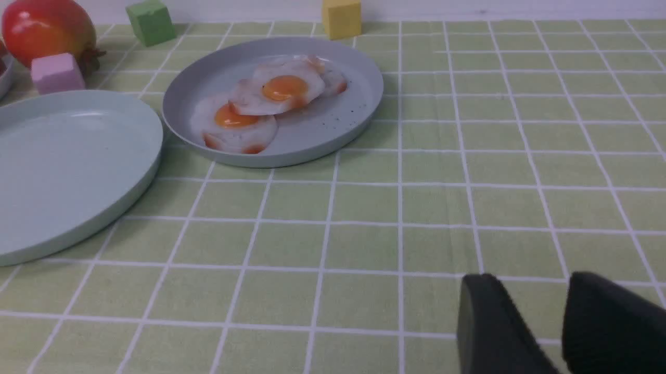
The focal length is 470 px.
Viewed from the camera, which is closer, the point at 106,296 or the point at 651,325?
the point at 651,325

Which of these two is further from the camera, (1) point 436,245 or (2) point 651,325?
(1) point 436,245

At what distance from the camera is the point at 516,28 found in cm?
51.3

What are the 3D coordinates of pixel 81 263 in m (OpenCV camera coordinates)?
(-0.165, 0.043, 0.300)

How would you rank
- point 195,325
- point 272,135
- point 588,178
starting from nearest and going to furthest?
point 195,325, point 588,178, point 272,135

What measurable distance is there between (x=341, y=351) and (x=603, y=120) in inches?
11.46

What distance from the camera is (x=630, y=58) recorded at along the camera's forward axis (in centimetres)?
45.6

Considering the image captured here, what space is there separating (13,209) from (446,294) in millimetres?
304

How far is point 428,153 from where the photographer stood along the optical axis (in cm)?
36.4

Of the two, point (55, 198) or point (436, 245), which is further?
point (55, 198)

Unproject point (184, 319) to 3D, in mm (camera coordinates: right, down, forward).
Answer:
(-89, 70, 267)

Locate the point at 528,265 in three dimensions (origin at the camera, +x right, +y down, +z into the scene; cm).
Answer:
(11.1, 4.2, 28.4)

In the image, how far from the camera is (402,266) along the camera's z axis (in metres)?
0.29

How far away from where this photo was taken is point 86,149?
38.2 cm

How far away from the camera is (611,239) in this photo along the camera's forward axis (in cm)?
29.6

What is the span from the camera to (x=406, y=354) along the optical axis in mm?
246

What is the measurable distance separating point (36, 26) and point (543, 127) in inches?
17.76

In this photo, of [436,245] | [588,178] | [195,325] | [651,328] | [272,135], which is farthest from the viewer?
[272,135]

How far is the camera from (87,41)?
463 millimetres

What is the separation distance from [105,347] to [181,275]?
0.181ft

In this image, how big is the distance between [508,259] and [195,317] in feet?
0.61

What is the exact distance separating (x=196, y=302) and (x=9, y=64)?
15.03 inches

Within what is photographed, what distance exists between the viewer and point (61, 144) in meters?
0.39
